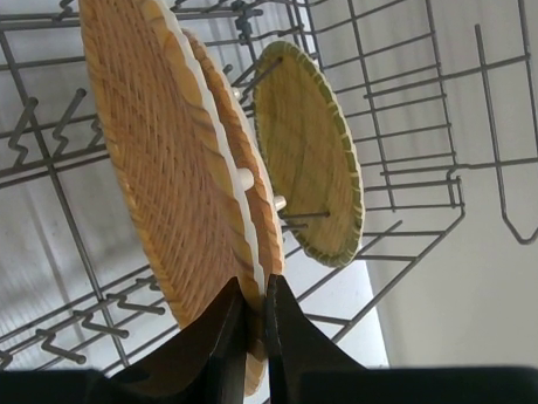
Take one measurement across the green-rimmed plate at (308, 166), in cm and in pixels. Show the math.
True size ≈ 16.9 cm
Opposite edges: (272, 43), (347, 265)
Size in pixels = √((347 - 272)² + (265 - 43)²) = 234 px
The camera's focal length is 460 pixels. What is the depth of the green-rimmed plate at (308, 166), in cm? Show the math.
Depth = focal length × true size / size in pixels = 460 × 16.9 / 234 = 33.2 cm
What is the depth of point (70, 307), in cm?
34.1
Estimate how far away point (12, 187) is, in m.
0.312
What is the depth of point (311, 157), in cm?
34.5
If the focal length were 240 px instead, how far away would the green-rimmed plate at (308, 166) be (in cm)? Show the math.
Depth = focal length × true size / size in pixels = 240 × 16.9 / 234 = 17.3 cm
